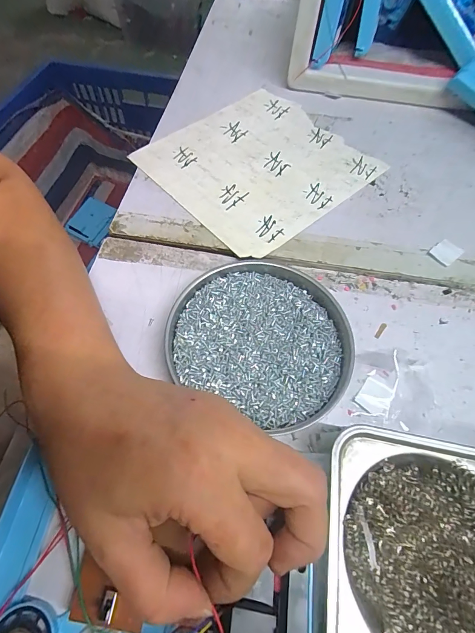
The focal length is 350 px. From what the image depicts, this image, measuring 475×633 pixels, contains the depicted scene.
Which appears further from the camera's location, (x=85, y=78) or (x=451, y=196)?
(x=85, y=78)

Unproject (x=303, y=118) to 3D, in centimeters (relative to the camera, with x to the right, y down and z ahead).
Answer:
(8.2, -25.0, 42.4)

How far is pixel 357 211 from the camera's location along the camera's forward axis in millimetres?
352

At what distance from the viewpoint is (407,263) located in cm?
32.4

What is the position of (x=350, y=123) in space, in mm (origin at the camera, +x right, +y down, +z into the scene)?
(141, -243, 427)

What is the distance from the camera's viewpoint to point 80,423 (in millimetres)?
151

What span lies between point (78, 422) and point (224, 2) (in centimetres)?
74.2

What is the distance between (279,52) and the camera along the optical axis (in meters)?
0.509

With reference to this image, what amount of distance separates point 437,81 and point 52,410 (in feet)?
1.825

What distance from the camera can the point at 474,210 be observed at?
1.169 feet

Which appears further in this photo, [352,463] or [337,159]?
[337,159]

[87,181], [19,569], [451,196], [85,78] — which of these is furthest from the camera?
[87,181]

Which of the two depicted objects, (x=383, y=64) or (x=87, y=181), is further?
(x=87, y=181)

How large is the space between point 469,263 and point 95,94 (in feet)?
3.685

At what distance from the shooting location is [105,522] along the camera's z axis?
143 mm

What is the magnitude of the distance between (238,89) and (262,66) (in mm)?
71

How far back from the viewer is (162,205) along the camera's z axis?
341 mm

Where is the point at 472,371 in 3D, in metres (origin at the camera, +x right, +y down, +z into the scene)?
(0.180, 0.041, 0.284)

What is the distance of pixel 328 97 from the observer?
0.452 metres

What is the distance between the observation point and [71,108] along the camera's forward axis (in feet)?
3.339

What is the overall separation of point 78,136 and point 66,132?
42 millimetres

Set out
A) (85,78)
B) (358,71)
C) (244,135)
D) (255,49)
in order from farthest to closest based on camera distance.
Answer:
(85,78), (255,49), (358,71), (244,135)

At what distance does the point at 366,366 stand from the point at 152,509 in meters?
0.201
